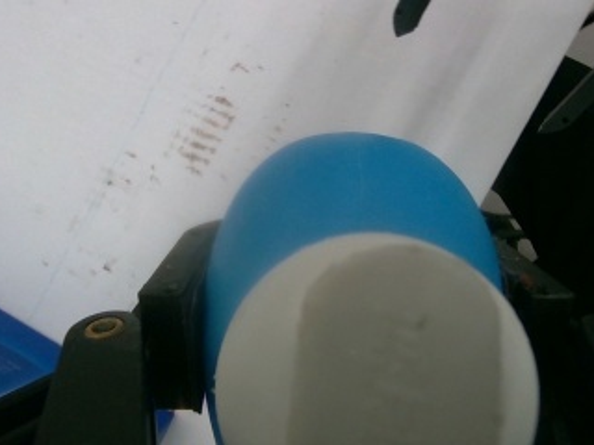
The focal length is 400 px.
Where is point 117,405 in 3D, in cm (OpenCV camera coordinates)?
(-2.4, 2.5, 5.4)

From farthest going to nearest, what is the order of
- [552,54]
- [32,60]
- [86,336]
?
1. [32,60]
2. [552,54]
3. [86,336]

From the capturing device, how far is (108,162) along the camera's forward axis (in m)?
0.361

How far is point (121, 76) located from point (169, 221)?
13.9cm

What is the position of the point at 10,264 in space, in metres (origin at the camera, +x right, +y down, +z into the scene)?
(-0.262, 0.038, 0.364)

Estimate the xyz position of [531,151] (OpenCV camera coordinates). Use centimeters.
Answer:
(27.7, -8.4, 47.4)

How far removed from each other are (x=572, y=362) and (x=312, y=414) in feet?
0.156

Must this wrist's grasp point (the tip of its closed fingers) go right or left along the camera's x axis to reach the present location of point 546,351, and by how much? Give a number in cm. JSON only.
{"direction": "right", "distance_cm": 3.7}

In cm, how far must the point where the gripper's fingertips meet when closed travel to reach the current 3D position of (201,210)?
26.0

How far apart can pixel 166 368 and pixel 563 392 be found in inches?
2.78

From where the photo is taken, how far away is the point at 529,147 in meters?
0.475

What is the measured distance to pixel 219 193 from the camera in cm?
35.5

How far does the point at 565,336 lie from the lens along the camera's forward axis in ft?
0.237

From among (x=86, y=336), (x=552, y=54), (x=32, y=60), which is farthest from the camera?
(x=32, y=60)

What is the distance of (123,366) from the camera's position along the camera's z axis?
2.40 inches

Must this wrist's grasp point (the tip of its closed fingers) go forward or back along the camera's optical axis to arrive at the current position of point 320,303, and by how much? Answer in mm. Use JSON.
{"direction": "back", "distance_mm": 57}

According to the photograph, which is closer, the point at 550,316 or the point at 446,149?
the point at 550,316

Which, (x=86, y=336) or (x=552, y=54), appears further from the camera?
(x=552, y=54)

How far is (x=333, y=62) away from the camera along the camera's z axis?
35.3 centimetres

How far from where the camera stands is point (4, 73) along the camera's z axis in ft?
1.210

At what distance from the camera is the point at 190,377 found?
0.074 m

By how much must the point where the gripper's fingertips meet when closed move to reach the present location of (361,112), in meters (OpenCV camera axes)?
(0.047, -0.104, 0.237)

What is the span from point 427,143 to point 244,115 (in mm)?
162

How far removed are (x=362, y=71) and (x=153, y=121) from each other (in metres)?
0.191

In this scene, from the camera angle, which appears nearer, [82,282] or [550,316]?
[550,316]

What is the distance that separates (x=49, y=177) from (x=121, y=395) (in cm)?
37.4

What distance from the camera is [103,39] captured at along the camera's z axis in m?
0.364
